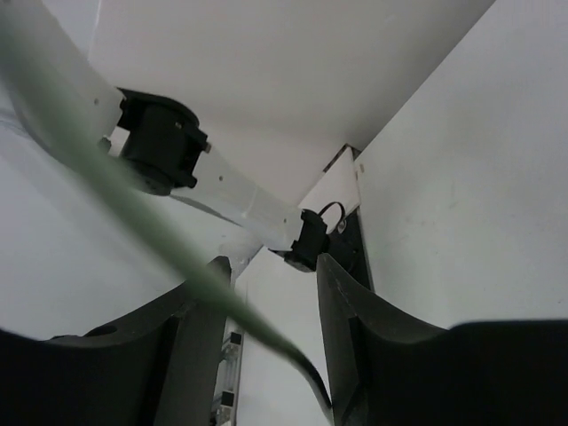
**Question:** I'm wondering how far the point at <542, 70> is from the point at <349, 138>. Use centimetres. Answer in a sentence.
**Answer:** The distance from the point at <349, 138> to the point at <542, 70> is 42.2cm.

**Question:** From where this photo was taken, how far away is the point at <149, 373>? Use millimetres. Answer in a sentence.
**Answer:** The depth of the point at <149, 373> is 57mm.

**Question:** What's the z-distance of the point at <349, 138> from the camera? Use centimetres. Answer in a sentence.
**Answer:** From the viewpoint of this photo, the point at <349, 138> is 79.7cm away.

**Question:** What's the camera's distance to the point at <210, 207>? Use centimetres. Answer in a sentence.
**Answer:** From the lens, the point at <210, 207> is about 42.0cm away.

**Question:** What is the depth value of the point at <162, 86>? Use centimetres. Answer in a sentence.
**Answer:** In this image, the depth of the point at <162, 86> is roughly 70.8cm.

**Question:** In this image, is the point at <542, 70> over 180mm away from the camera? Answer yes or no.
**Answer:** Yes.

